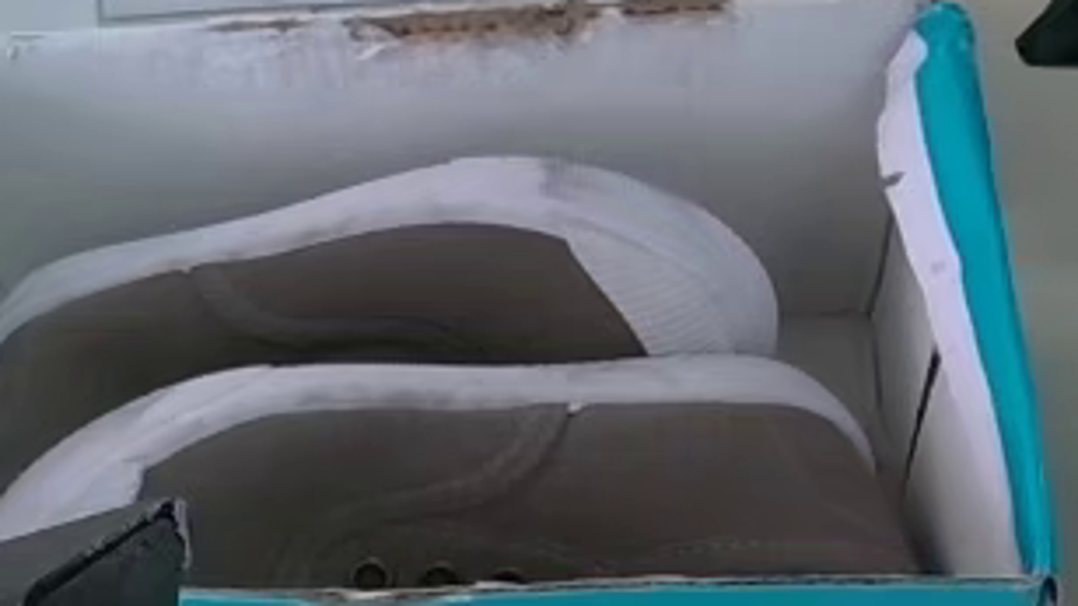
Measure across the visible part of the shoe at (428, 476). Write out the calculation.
Real size ≈ 14.5 cm
Endpoints: (14, 484), (871, 468)
Size in pixels = √((871 - 14)² + (484 - 468)²) = 857 px
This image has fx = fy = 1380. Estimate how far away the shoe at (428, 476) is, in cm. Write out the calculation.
Distance = focal length × real size / size in pixels = 1380 × 14.5 / 857 = 23.3 cm
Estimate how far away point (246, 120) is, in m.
0.272
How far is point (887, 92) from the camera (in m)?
0.251
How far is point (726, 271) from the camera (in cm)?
24.8
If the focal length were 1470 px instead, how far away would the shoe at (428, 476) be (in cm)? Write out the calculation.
Distance = focal length × real size / size in pixels = 1470 × 14.5 / 857 = 24.9 cm
